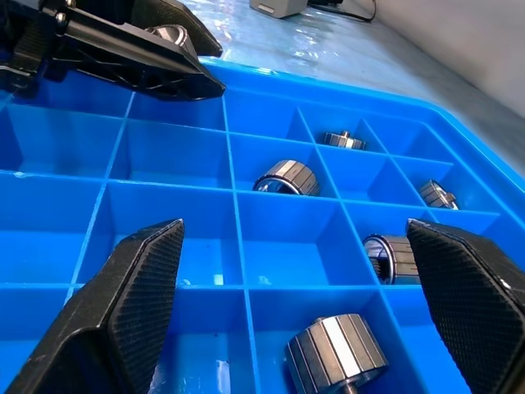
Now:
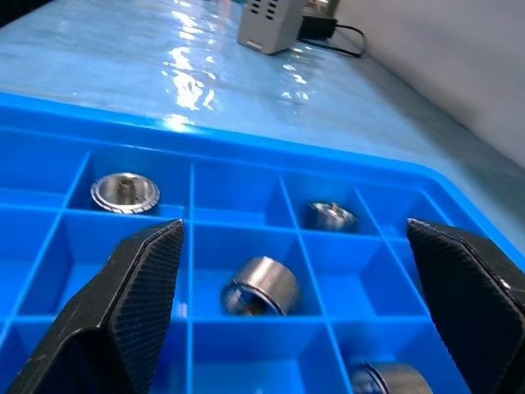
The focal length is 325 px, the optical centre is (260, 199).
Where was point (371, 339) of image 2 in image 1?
[377, 229]
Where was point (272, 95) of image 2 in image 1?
[286, 53]
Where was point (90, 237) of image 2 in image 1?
[145, 145]
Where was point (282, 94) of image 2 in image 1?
[295, 53]
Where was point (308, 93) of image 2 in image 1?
[319, 53]
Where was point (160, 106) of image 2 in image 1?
hidden
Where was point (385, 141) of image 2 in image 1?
[394, 94]
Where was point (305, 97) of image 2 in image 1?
[317, 56]
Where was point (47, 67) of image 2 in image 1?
hidden
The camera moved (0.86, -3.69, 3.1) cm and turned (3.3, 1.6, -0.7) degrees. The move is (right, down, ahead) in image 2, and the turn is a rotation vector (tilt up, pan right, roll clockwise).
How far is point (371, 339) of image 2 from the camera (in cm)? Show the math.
Same point in image 1: (377, 229)
Lens distortion: small
With the camera's turn undone = (377, 229) rotated by (-3.3, -1.6, 0.7) degrees = (367, 249)
Disparity in y = 249 − 339 = -90 px
Pixels from centre = 249 − 199 = 50 px
Depth = (focal length × move down − pixels from centre × move ahead) / disparity = (325 × (-3.69) − 50 × 3.1) / (-90) = (-1199.25 − 155) / (-90) = -1354.25 / (-90) = 15.0 cm
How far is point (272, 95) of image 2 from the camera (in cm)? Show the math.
Same point in image 1: (286, 53)
Lens distortion: small
With the camera's turn undone = (286, 53) rotated by (-3.3, -1.6, 0.7) degrees = (278, 75)
Disparity in y = 75 − 95 = -20 px
Pixels from centre = 75 − 199 = -124 px
Depth = (focal length × move down − pixels from centre × move ahead) / disparity = (325 × (-3.69) − (-124) × 3.1) / (-20) = (-1199.25 − (-384.4)) / (-20) = -814.85 / (-20) = 40.7 cm
